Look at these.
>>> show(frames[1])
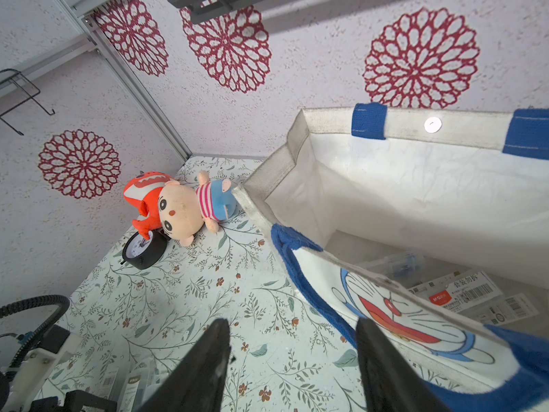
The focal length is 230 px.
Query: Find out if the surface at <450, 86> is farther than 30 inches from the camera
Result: no
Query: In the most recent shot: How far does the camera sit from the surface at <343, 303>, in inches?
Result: approximately 7.3 inches
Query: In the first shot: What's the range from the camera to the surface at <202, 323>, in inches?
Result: approximately 16.9 inches
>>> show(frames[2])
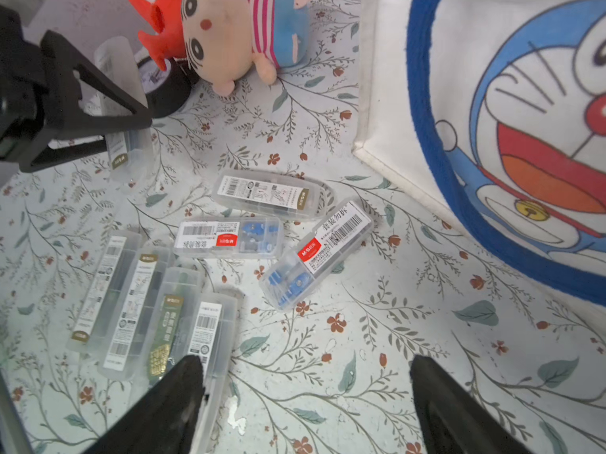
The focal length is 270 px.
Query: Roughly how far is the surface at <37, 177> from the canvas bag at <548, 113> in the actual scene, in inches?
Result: approximately 25.2 inches
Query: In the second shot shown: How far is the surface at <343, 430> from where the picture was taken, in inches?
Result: approximately 8.8 inches
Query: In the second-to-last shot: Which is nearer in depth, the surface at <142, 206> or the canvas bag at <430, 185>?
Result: the canvas bag at <430, 185>
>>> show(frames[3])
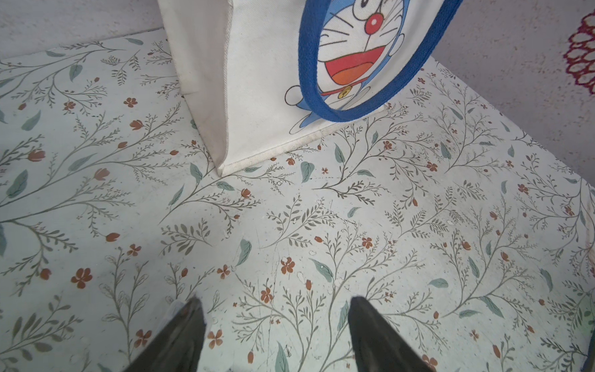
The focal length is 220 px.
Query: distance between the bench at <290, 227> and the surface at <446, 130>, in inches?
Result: approximately 13.4 inches
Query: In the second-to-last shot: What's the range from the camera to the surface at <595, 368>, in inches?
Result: approximately 7.8 inches
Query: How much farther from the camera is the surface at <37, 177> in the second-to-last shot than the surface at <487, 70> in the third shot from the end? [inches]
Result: 4.8 inches
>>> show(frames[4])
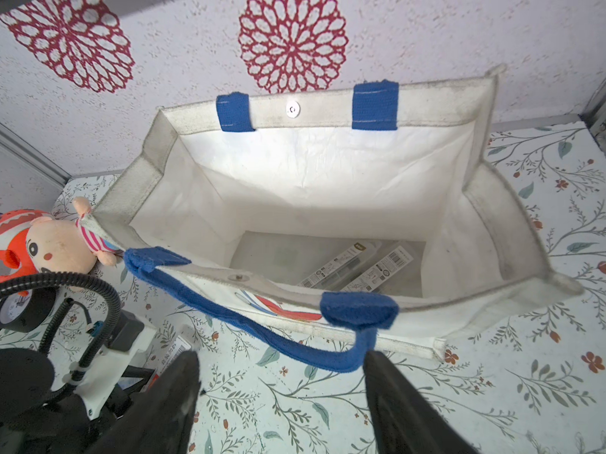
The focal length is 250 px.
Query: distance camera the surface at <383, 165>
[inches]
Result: approximately 9.5 inches
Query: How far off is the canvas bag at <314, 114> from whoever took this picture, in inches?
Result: approximately 9.7 inches
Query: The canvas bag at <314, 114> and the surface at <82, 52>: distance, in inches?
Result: approximately 18.6 inches
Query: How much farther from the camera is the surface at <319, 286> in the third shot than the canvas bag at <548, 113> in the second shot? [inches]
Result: 4.5 inches
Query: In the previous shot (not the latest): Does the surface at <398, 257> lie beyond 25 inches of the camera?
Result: no
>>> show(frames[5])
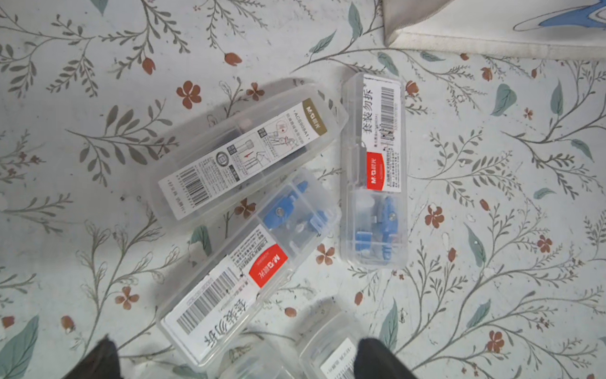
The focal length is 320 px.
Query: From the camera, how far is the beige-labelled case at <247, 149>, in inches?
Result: approximately 8.1 inches
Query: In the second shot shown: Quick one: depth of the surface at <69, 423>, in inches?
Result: approximately 11.1 inches
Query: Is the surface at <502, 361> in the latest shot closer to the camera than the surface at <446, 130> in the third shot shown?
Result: yes
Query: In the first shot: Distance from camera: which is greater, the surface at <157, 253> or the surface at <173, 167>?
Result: the surface at <173, 167>
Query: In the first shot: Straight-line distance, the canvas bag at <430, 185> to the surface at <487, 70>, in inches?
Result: approximately 9.7 inches
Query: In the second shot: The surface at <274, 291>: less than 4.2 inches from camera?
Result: no
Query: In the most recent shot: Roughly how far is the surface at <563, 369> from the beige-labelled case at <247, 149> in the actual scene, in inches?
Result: approximately 11.4 inches
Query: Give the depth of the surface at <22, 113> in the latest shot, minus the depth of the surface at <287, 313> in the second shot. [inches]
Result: -4.3 inches
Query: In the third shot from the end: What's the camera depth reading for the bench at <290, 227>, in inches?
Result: approximately 10.5 inches
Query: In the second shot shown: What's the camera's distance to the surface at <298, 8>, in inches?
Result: approximately 13.0 inches
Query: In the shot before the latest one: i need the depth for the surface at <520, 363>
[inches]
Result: approximately 11.7 inches
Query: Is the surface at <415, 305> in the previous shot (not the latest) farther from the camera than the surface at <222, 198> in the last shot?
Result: no
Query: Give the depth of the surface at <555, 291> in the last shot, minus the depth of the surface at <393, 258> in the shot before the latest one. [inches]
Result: -2.1 inches
